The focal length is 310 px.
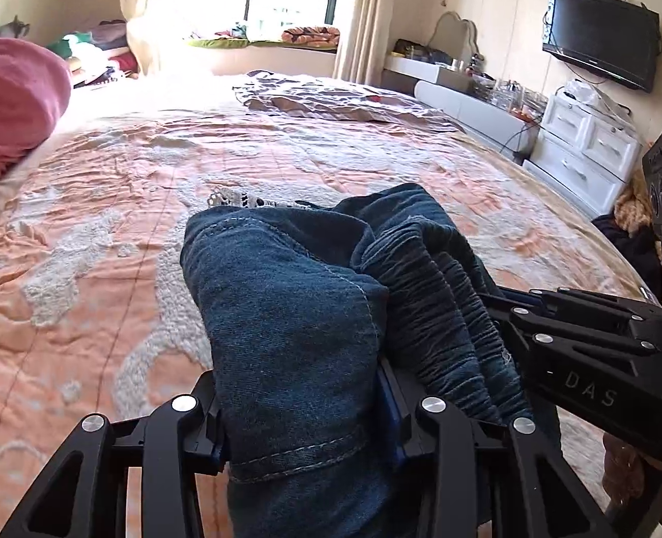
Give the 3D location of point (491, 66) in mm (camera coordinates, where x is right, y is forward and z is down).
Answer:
(1235, 1753, -1498)

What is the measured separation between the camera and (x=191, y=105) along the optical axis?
73.7 centimetres

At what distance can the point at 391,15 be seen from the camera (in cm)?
209.2

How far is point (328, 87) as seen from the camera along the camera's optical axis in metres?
1.118

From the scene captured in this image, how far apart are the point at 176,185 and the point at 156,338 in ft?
0.828

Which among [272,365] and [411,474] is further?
[272,365]

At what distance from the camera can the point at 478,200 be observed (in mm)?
471

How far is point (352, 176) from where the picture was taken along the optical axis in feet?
1.513

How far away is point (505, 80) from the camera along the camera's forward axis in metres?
1.667

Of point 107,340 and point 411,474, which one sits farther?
point 107,340

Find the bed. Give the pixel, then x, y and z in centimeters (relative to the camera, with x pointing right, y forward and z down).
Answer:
[54, 301], at (-23.2, 18.6, 2.8)

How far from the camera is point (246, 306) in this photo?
0.322ft

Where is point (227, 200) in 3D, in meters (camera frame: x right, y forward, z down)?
(-0.055, 0.157, -0.037)

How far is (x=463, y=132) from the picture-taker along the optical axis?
96.6 centimetres

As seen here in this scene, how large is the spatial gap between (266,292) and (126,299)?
7.13 inches

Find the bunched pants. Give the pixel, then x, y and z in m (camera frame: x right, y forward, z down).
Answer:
(298, 311), at (-0.010, 0.097, 0.013)

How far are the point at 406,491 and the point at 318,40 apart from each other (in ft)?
9.946

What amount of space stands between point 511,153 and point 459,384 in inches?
67.08

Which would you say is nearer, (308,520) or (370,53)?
(308,520)
